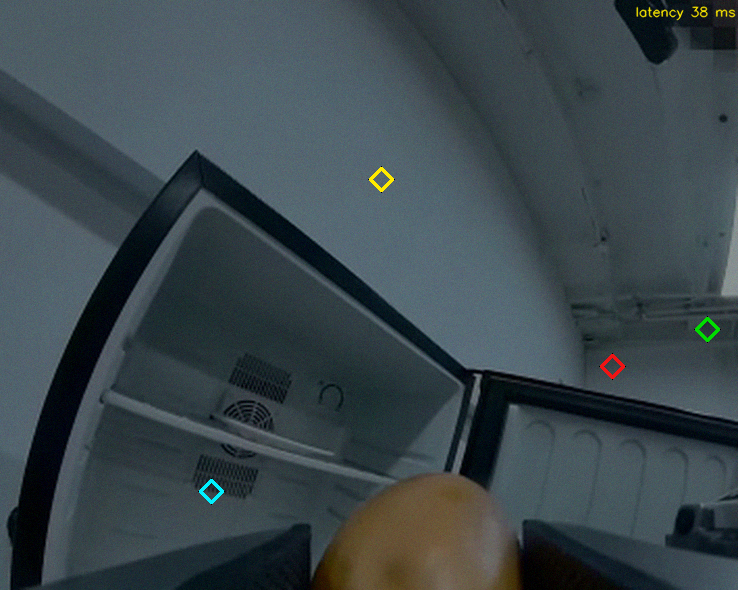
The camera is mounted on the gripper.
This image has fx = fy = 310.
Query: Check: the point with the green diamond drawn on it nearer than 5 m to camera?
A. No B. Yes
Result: B. Yes
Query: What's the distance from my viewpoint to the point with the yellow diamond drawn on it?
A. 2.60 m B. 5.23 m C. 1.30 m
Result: C. 1.30 m
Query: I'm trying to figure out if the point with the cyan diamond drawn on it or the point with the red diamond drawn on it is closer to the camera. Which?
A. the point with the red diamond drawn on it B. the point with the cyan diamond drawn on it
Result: B. the point with the cyan diamond drawn on it
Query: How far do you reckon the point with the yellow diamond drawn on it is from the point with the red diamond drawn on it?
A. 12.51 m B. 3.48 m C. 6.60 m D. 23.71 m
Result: B. 3.48 m
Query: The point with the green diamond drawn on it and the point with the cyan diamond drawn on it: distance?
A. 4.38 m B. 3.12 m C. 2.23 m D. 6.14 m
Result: A. 4.38 m
